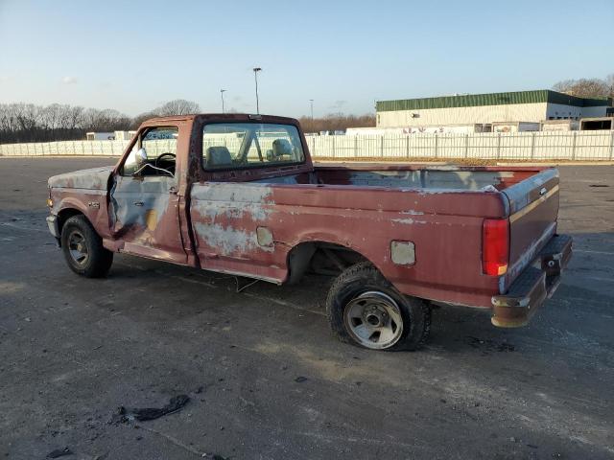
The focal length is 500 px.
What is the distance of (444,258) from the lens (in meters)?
3.41

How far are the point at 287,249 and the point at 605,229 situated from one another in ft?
21.9

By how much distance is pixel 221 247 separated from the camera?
4621 millimetres

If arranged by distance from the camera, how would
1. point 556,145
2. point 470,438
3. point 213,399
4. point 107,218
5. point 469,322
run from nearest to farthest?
point 470,438 < point 213,399 < point 469,322 < point 107,218 < point 556,145

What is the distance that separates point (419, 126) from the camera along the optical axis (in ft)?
193

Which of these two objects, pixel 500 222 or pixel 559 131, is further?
pixel 559 131

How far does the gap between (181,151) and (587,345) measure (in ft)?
12.9

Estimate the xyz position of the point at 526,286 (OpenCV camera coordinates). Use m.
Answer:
(1.52, 0.39, 3.48)

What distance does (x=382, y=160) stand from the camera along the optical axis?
1363 inches

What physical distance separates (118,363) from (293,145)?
3.37 metres

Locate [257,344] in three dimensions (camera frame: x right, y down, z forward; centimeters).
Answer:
(-42, 98, 429)

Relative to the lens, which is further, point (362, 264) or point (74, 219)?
point (74, 219)

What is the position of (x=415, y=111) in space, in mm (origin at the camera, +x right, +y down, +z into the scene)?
(13315, -14488, 61531)

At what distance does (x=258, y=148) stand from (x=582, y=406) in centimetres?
395

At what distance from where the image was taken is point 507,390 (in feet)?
11.3

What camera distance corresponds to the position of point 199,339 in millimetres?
4402

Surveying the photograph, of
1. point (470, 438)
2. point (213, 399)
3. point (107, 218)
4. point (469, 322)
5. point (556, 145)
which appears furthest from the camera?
point (556, 145)

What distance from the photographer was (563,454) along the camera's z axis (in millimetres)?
2736

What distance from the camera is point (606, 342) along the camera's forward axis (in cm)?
407

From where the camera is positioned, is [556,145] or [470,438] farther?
[556,145]

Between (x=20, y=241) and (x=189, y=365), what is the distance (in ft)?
21.0

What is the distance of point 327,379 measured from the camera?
367 cm

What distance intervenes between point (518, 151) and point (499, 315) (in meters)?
29.9
